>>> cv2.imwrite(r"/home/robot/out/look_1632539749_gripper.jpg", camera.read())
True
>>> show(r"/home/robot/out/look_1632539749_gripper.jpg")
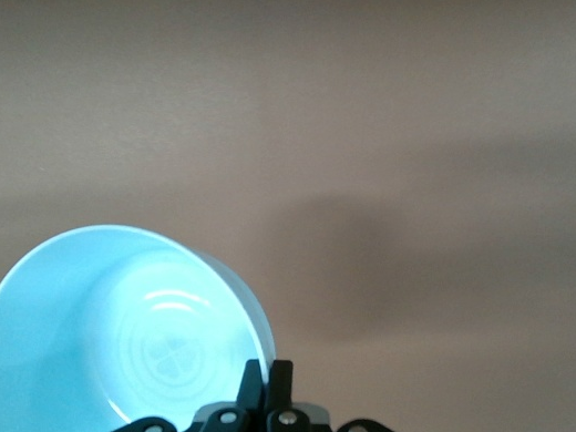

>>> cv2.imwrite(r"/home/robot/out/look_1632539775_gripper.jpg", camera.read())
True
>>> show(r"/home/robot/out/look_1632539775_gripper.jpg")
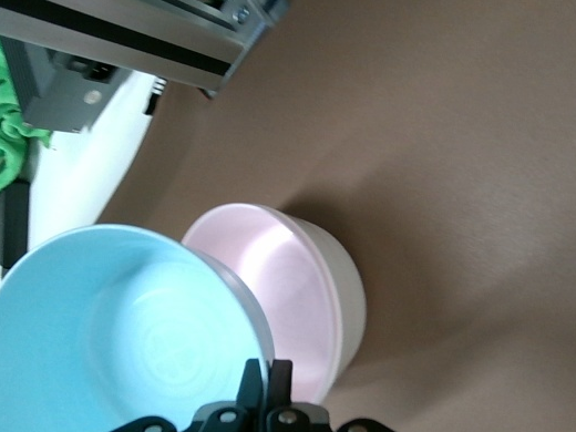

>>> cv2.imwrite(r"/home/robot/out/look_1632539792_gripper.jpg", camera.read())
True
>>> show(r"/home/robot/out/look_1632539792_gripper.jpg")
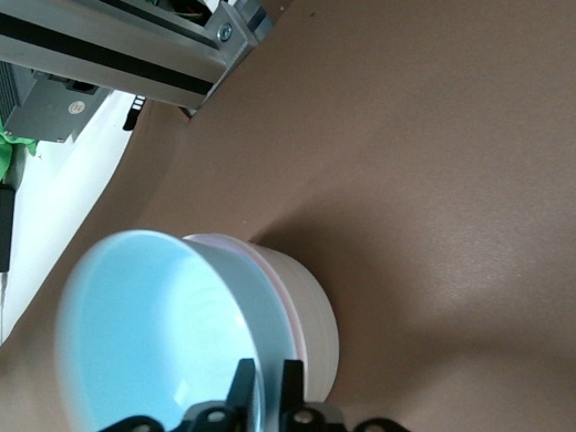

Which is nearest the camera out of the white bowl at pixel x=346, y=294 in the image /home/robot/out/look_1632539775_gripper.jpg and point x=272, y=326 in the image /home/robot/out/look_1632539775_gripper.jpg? The white bowl at pixel x=346, y=294 in the image /home/robot/out/look_1632539775_gripper.jpg
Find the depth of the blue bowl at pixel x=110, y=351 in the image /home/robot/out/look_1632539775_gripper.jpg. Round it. Approximately 21 centimeters
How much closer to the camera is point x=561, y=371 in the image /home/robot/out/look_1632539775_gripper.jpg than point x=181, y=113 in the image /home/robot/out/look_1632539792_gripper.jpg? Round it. 14 centimeters
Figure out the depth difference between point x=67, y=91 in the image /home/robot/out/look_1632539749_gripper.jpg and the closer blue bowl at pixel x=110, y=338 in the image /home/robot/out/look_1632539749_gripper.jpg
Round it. Approximately 16 centimeters
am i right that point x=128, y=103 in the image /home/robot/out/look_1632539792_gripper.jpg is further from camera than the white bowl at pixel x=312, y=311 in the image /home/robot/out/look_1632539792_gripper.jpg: Yes
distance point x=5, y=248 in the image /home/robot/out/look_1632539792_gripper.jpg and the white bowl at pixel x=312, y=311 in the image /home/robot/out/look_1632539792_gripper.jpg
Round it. Approximately 51 centimeters
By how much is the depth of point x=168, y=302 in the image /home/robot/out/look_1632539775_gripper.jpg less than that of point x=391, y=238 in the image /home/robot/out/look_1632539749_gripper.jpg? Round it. 15 centimeters
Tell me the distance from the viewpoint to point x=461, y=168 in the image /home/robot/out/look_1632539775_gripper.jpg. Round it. Approximately 21 centimeters
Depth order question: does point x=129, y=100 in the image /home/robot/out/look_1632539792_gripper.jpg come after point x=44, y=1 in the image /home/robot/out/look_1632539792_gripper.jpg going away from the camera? Yes
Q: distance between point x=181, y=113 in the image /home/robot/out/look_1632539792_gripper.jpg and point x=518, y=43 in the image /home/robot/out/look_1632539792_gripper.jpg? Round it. Approximately 22 centimeters
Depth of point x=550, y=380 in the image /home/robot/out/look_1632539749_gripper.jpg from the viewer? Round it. Approximately 35 centimeters
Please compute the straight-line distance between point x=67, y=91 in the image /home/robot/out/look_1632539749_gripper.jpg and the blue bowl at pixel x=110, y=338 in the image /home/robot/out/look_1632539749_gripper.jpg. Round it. Approximately 25 centimeters
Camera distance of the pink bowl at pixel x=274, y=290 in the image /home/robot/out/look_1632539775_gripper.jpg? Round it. Approximately 28 centimeters
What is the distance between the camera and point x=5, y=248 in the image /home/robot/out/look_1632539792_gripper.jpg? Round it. Approximately 55 centimeters
